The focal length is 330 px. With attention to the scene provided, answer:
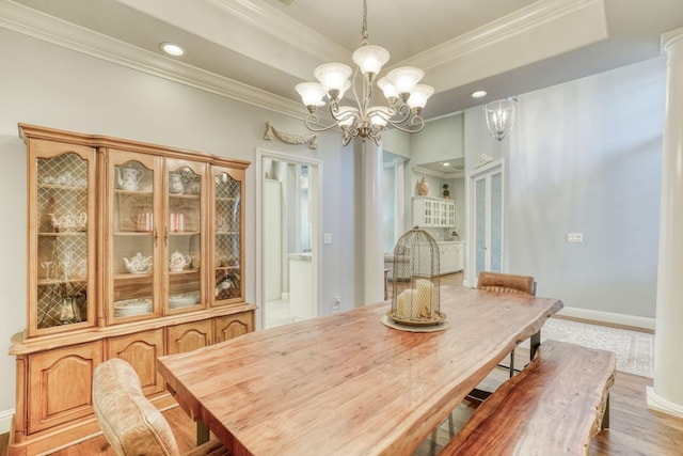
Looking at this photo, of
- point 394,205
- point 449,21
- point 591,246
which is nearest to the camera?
point 449,21

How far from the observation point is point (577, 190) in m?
4.61

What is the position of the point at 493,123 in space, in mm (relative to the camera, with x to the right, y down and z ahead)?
(2078, -1429, 4484)

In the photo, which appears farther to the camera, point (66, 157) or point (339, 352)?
point (66, 157)

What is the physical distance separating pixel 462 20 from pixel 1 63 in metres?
3.16

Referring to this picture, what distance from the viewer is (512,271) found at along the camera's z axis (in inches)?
205

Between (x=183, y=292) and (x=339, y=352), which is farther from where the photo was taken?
(x=183, y=292)

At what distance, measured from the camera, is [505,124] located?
4.42m

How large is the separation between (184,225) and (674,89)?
3.63m

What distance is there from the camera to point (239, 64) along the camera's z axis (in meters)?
2.61

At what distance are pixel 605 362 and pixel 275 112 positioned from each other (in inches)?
129

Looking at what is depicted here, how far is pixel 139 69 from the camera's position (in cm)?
247

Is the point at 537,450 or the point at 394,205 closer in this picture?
the point at 537,450

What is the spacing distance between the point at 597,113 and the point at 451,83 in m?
2.89

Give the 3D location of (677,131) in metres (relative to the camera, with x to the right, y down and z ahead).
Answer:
(2.27, -0.65, 2.22)

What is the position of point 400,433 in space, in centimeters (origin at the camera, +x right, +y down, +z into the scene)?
(15, 53, 85)

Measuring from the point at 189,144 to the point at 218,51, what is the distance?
0.78m

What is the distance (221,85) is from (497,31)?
2.36 m

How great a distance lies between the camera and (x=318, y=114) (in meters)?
3.66

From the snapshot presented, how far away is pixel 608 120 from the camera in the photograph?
4.35 metres

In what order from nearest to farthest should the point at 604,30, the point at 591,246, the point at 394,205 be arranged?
1. the point at 604,30
2. the point at 591,246
3. the point at 394,205

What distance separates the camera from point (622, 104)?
13.9 feet

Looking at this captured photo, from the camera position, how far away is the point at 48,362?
72.9 inches
